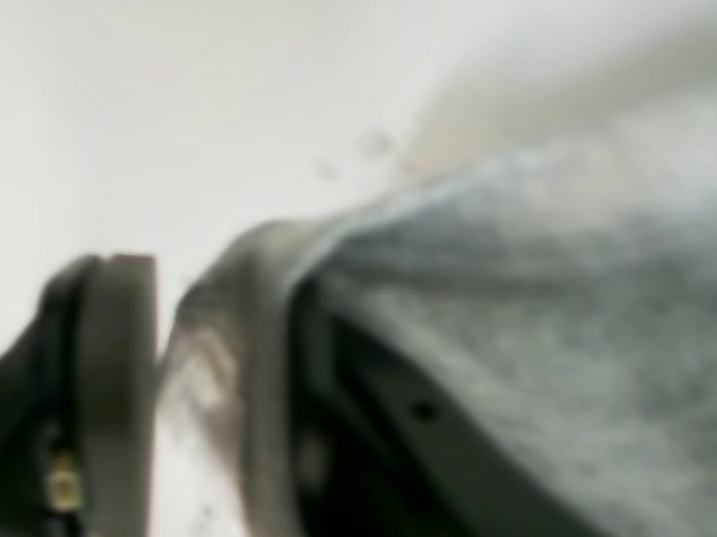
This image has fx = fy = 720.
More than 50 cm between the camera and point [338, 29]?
No.
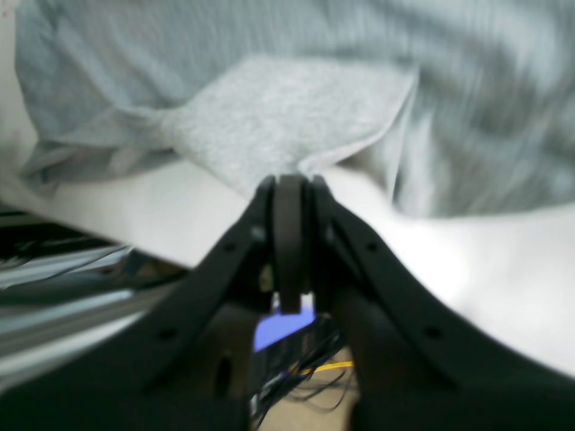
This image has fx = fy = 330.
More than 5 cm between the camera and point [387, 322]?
Yes.
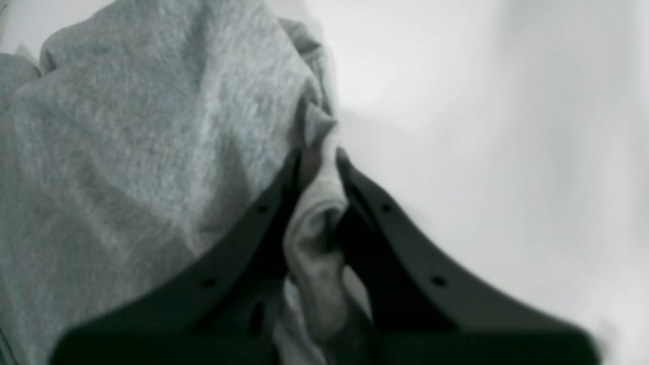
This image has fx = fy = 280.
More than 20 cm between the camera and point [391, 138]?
No.
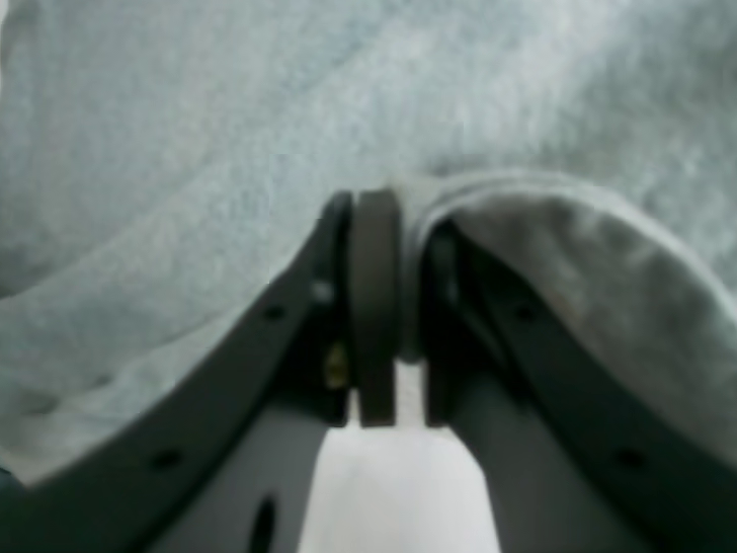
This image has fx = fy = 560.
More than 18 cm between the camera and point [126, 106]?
Yes.
